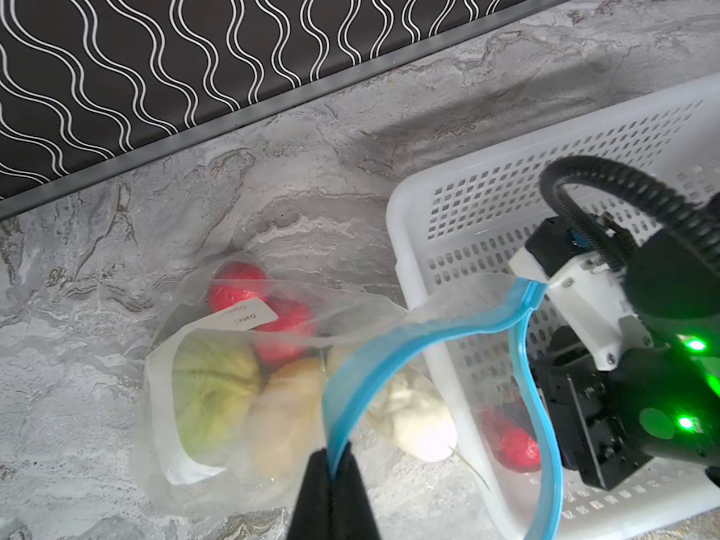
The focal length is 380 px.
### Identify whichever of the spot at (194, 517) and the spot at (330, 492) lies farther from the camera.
The spot at (194, 517), it's more distant.

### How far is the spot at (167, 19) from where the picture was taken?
Around 34.1 centimetres.

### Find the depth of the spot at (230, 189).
41.9 centimetres or so.

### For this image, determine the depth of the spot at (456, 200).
Close to 34.6 centimetres.

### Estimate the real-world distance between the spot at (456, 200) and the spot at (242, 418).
I'd say 24.8 centimetres.

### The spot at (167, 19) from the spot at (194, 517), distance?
About 43.2 centimetres, straight-line.

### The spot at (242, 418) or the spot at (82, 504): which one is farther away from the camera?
The spot at (82, 504) is the farther one.

